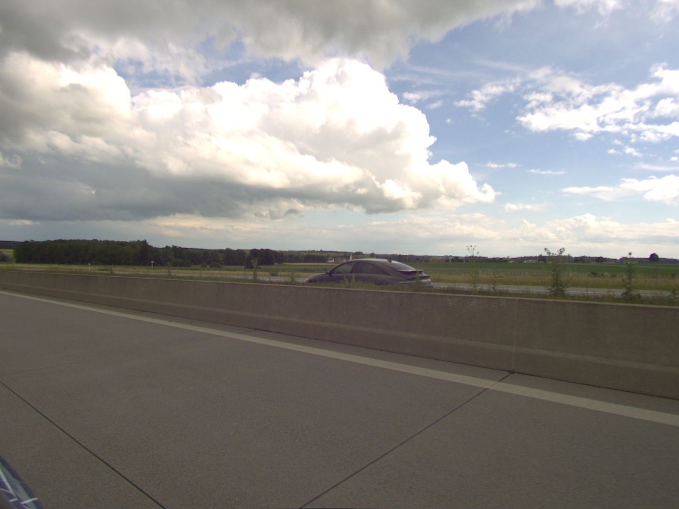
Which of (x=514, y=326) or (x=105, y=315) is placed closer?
(x=514, y=326)

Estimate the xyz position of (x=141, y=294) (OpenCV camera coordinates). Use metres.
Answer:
(-5.69, 1.11, 12.08)

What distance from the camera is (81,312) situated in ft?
39.3

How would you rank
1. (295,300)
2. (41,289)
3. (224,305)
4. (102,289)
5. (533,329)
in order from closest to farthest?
1. (533,329)
2. (295,300)
3. (224,305)
4. (102,289)
5. (41,289)

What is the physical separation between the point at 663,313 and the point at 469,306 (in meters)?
2.11

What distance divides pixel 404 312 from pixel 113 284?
10.7m

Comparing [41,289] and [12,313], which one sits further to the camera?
[41,289]

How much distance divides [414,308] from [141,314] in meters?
8.26

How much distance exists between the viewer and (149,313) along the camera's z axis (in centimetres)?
1135

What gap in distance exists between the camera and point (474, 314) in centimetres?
580

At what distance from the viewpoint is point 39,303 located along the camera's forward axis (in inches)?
578

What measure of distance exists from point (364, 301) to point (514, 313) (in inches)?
94.1

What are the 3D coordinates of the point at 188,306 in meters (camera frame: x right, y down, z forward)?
(-3.75, 1.24, 10.41)

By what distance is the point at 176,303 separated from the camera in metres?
10.8

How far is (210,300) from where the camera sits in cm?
984

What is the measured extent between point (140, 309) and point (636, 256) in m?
11.5

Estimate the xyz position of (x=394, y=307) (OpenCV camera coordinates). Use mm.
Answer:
(863, 799, 6610)

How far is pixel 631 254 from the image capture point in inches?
204

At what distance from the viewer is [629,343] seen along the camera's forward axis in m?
4.68

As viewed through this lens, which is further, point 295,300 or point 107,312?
point 107,312

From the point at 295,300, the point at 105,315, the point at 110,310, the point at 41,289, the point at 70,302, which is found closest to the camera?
the point at 295,300

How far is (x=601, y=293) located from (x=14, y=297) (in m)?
20.3

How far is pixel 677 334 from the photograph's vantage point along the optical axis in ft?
14.7
